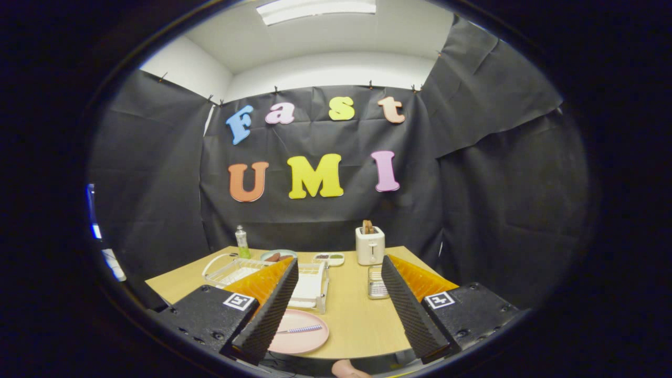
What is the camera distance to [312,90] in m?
1.13

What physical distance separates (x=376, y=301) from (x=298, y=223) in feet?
2.54

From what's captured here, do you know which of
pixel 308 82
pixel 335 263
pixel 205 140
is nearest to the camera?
pixel 335 263

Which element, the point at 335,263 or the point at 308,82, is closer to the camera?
the point at 335,263

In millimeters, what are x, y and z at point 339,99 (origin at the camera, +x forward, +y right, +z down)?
(1133, -10, -848)

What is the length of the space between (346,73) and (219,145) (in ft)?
4.37

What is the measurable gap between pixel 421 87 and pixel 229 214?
1.94 metres

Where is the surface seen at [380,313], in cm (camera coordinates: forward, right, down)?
(33.2, 10.8, 37.1)

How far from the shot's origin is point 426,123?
1097mm

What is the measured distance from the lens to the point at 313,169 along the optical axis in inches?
43.06

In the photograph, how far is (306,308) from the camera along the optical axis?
1.216ft

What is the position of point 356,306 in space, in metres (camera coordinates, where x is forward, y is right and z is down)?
(0.382, 0.046, 0.377)

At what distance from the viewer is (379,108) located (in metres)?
1.13

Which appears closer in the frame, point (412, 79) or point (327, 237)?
point (327, 237)

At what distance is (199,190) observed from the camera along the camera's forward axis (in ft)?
3.11

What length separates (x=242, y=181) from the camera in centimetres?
105.7

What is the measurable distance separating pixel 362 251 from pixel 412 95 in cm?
143.3

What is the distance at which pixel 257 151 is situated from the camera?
1076 millimetres

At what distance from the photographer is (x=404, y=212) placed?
1095 mm

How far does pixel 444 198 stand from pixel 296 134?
116.0cm

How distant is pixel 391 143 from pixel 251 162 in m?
1.01

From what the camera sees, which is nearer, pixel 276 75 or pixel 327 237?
pixel 327 237

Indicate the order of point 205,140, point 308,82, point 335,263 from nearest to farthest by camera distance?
point 335,263 → point 205,140 → point 308,82
